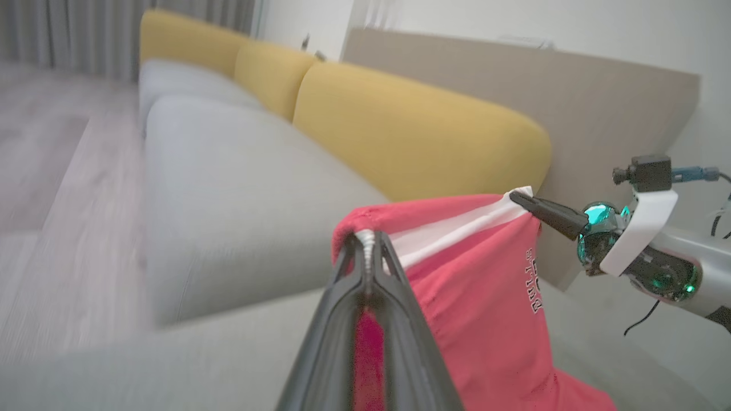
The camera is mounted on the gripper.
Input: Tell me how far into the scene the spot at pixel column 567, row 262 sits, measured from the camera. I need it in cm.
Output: 79.8 centimetres
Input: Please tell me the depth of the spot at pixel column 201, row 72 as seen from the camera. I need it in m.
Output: 1.828 metres
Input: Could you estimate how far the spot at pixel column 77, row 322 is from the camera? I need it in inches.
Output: 22.7 inches
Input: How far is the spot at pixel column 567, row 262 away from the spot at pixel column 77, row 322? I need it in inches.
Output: 49.0 inches
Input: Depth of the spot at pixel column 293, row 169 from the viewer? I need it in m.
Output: 0.740 metres
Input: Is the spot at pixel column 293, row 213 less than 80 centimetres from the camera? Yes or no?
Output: yes
